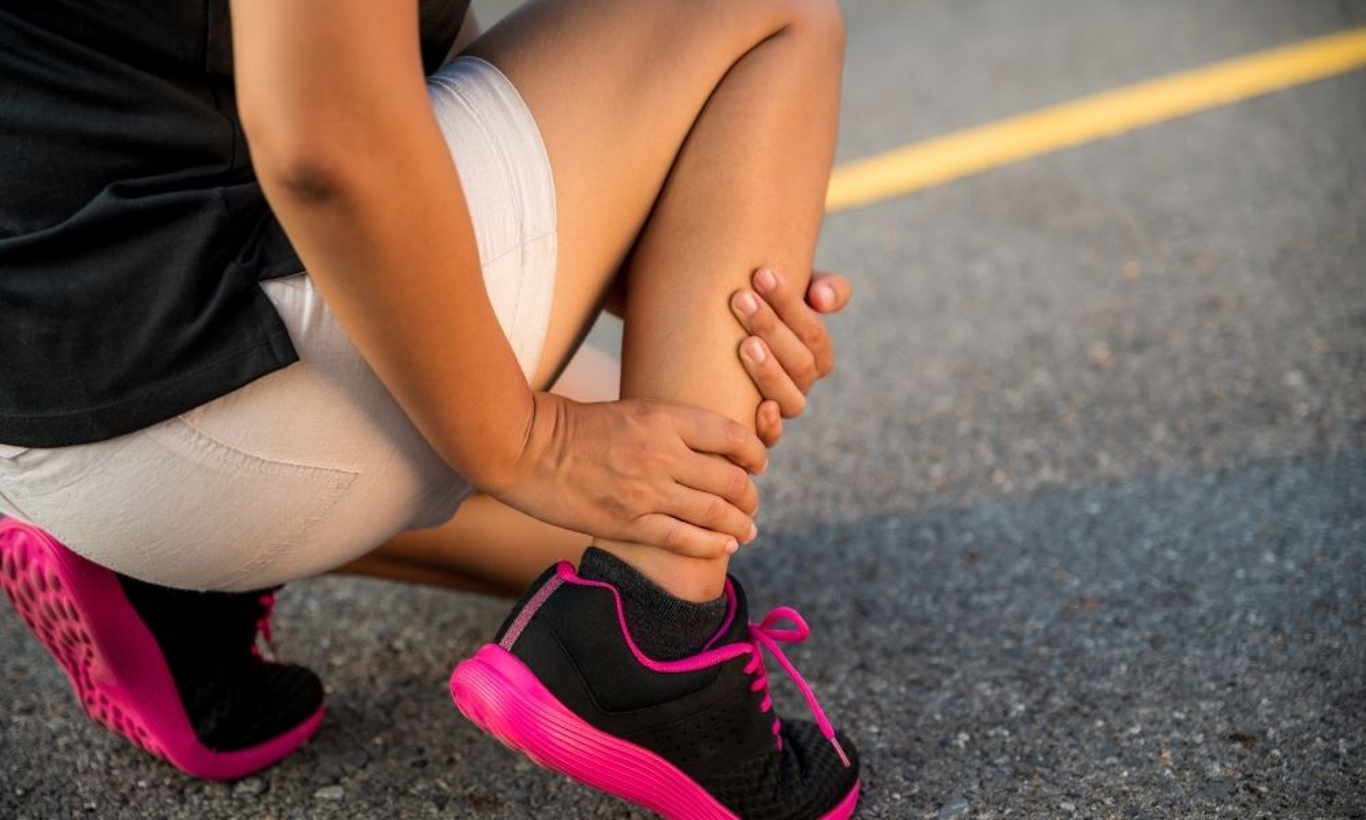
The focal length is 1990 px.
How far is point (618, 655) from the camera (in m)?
1.093
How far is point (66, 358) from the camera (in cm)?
101.9
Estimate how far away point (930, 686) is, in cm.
133.5
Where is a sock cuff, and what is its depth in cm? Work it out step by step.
Location: (656, 608)
Edges: (582, 559), (705, 643)
Apparent size = sqrt((705 - 582)**2 + (643 - 559)**2) = 149 px
Real size ~ 8.3 cm
Distance from the camera = focal length * real size / apparent size = 1990 * 8.3 / 149 = 110.9 cm
